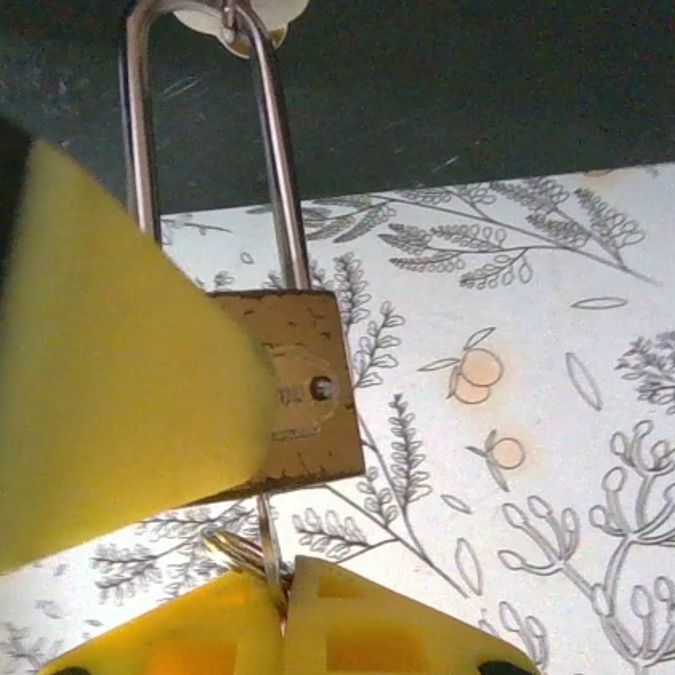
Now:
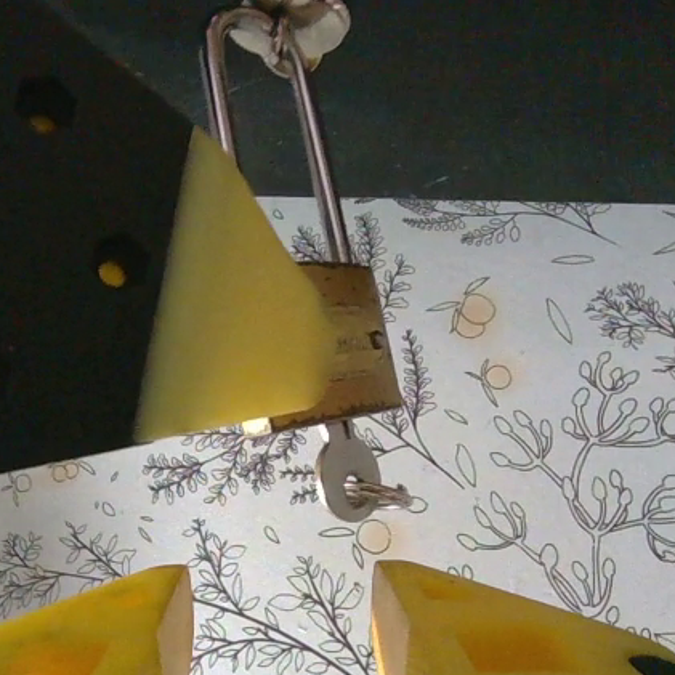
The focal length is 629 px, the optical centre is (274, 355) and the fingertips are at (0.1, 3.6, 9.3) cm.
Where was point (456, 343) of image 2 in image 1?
[455, 411]
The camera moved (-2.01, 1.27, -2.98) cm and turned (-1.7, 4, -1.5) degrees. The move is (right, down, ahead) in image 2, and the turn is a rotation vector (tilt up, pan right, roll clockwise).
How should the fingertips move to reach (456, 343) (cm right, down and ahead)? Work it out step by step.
Match in image 1: (455, 411)
Lens distortion: small
Without the rotation = (455, 411) rotated by (1.7, -4, 1.5) degrees = (407, 395)
Disparity in y = 395 - 343 = 52 px
Pixels from centre = 395 - 355 = 40 px
Depth = (focal length · move down - pixels from centre · move ahead) / disparity = (629 · 1.27 - 40 · (-2.98)) / 52 = (798.83 - (-119.2)) / 52 = 918.03 / 52 = 17.7 cm
Right of the camera = (x - centre x) · depth / focal length = (456 - 274) · 17.7 / 629 = 5.1 cm
Down from the camera = (y - centre y) · depth / focal length = (343 - 355) · 17.7 / 629 = -0.3 cm
Offset = (right, down, depth) - fingertips = (5.1, -0.3, 17.7) - (0.1, 3.6, 9.3) = (5.0, -3.9, 8.4) cm
If I closed now, would that point be between the fingertips? no
